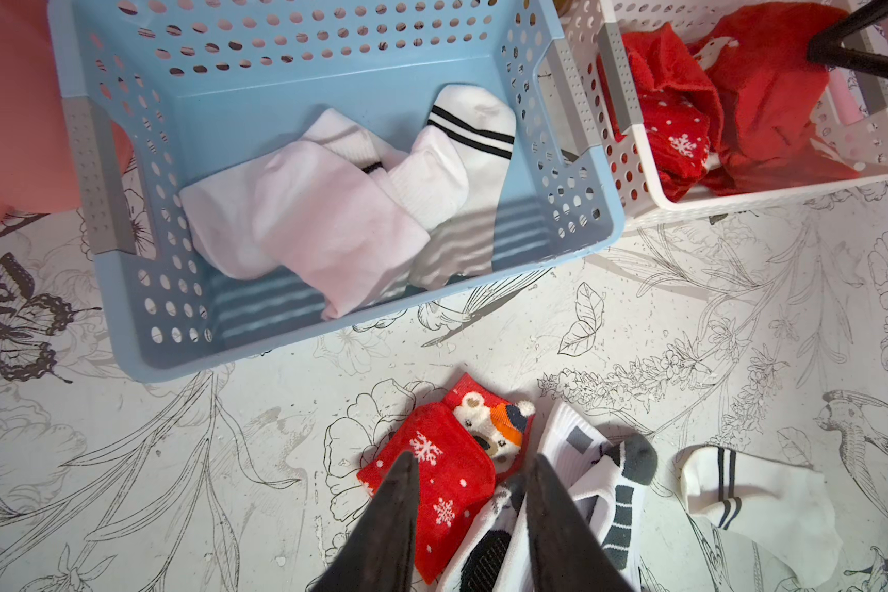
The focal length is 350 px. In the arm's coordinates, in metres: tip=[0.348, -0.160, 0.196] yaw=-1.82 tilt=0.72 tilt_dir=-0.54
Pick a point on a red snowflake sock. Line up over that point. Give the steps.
Red snowflake sock: at (496, 421)
Where the gripper would land: (418, 398)
Error right in the picture ≈ 0.060 m
Error up in the picture ≈ -0.016 m
Picture right, in the arm's axes = (cos(yaw), sin(yaw)) = (cos(-1.82), sin(-1.82)) = (-0.247, -0.969)
Picture up, in the arm's axes = (-sin(yaw), cos(yaw)) = (0.969, -0.247)
Move = error right × picture right + error up × picture up = 0.060 × (-0.247, -0.969) + (-0.016) × (0.969, -0.247) = (-0.030, -0.054) m
Target = tip + move = (0.348, -0.160) + (-0.030, -0.054) = (0.318, -0.214) m
Distance to move = √((-0.030)² + (-0.054)²) = 0.062 m
Lined up before the move (within 0.02 m)? 0.062 ≥ 0.02, so no
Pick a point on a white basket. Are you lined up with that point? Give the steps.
White basket: at (641, 2)
Where the gripper would land: (418, 398)
Error right in the picture ≈ 0.195 m
Error up in the picture ≈ 0.334 m
Picture right, in the arm's axes = (cos(yaw), sin(yaw)) = (cos(-1.82), sin(-1.82)) = (-0.247, -0.969)
Picture up, in the arm's axes = (-sin(yaw), cos(yaw)) = (0.969, -0.247)
Move = error right × picture right + error up × picture up = 0.195 × (-0.247, -0.969) + 0.334 × (0.969, -0.247) = (0.275, -0.271) m
Target = tip + move = (0.348, -0.160) + (0.275, -0.271) = (0.623, -0.431) m
Distance to move = √(0.275² + (-0.271)²) = 0.386 m
Lined up (within 0.02 m)? 0.386 ≥ 0.02, so no
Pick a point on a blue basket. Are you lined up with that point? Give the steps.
Blue basket: at (214, 64)
Where the gripper would land: (418, 398)
Error right in the picture ≈ -0.154 m
Error up in the picture ≈ 0.225 m
Picture right, in the arm's axes = (cos(yaw), sin(yaw)) = (cos(-1.82), sin(-1.82)) = (-0.247, -0.969)
Picture up, in the arm's axes = (-sin(yaw), cos(yaw)) = (0.969, -0.247)
Move = error right × picture right + error up × picture up = -0.154 × (-0.247, -0.969) + 0.225 × (0.969, -0.247) = (0.256, 0.094) m
Target = tip + move = (0.348, -0.160) + (0.256, 0.094) = (0.604, -0.066) m
Distance to move = √(0.256² + 0.094²) = 0.273 m
Lined up (within 0.02 m)? 0.273 ≥ 0.02, so no
